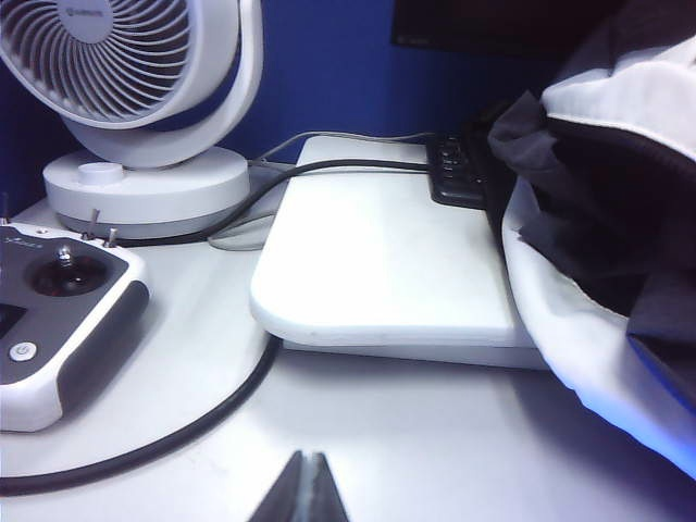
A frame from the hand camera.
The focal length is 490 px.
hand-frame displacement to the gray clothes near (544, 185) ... 12.4 centimetres to the right, 2.9 centimetres down, 23.2 centimetres forward
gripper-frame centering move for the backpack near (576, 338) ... 12.4 centimetres to the right, 8.4 centimetres down
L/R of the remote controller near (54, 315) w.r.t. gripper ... Left
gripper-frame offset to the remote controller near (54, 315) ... 17.1 centimetres to the left, 9.0 centimetres down, 17.4 centimetres forward
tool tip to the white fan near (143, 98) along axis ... 39.3 centimetres
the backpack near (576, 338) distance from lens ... 26.3 centimetres
